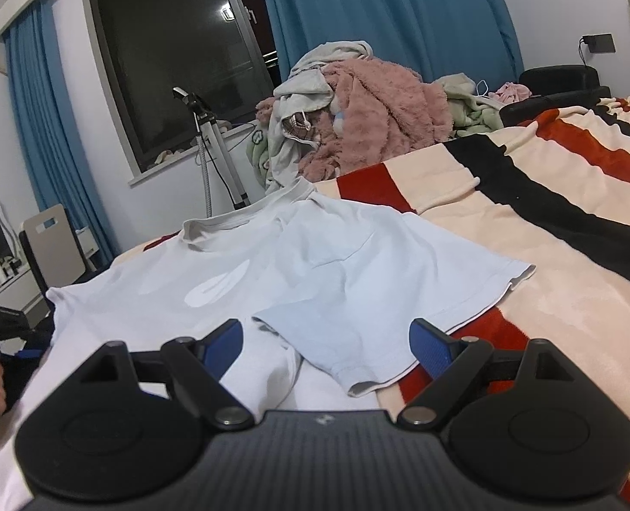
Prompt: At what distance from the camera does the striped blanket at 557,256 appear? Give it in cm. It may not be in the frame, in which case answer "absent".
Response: Looking through the camera, the striped blanket at 557,256 is about 22.6 centimeters away.

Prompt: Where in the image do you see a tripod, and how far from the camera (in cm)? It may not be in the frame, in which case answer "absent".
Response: 209,140, 124.5 centimeters

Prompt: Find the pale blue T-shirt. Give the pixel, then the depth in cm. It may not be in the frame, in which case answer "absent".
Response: 321,274, 30.3 centimeters

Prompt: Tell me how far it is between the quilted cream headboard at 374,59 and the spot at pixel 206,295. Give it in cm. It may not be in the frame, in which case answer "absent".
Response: absent

